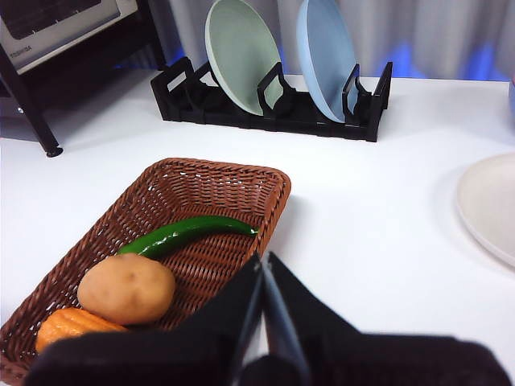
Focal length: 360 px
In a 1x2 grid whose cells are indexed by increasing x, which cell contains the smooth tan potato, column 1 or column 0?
column 0
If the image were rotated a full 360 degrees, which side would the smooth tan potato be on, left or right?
left
